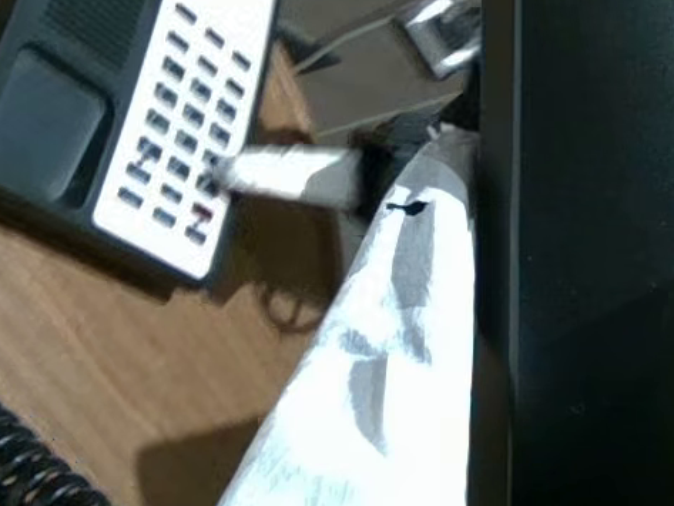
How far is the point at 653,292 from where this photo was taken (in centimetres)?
9.6

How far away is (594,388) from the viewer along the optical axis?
9.8 cm

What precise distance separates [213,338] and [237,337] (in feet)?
0.06

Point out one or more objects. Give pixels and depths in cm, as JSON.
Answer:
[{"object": "handset", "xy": [626, 114], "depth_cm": 9.6}]

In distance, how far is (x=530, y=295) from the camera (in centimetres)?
9.8

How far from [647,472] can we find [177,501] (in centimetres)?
43.2

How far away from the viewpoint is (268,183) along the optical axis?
0.50 metres

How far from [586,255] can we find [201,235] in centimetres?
41.6

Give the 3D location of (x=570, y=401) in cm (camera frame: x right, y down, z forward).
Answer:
(2.5, 1.6, 9.8)

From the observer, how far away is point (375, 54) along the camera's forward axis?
1082 millimetres

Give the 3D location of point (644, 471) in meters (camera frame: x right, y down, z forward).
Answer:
(0.033, 0.024, 0.097)

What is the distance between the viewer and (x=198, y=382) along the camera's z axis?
53.4 cm

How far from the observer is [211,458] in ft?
1.73

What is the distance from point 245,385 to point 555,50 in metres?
0.48

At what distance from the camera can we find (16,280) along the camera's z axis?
447 mm
